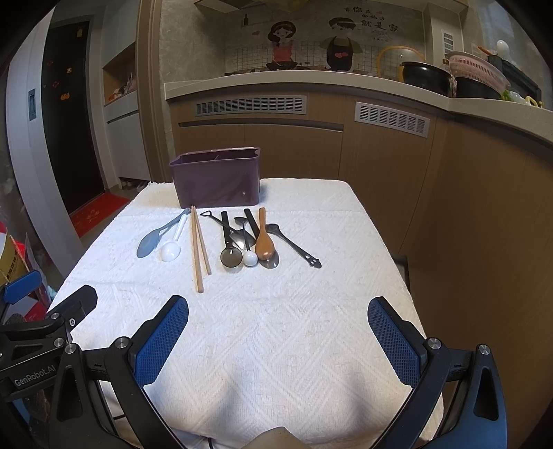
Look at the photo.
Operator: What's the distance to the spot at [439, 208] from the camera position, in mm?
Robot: 630 mm
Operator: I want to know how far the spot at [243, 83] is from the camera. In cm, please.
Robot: 72.9 cm
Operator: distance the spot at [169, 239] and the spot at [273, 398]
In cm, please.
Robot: 31.0 cm
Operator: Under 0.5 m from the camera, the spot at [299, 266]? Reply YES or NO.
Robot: YES
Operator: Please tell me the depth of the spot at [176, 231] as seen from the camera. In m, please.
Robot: 0.365 m
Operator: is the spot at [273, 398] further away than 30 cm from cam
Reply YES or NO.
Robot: NO
